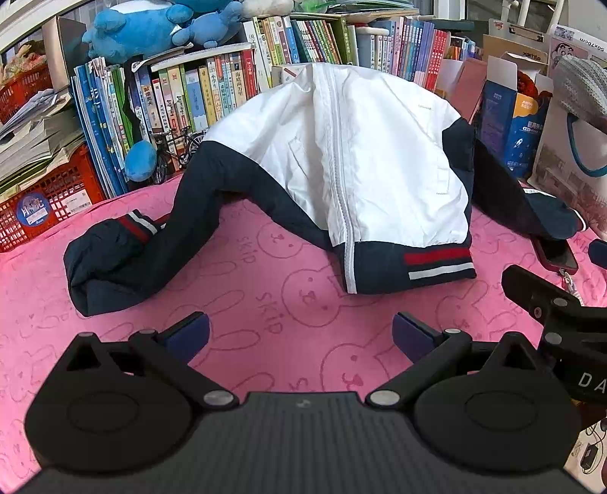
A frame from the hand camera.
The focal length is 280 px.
| the pink rabbit-print cloth at x=266, y=304 to the striped hem at x=436, y=262 dist | 189 mm |
| the spot at x=308, y=60 depth | 533 mm |
| more distant: the spot at x=488, y=62 or the pink rabbit-print cloth at x=266, y=304 | the spot at x=488, y=62 |
| the spot at x=285, y=140 observed depth | 379 mm |
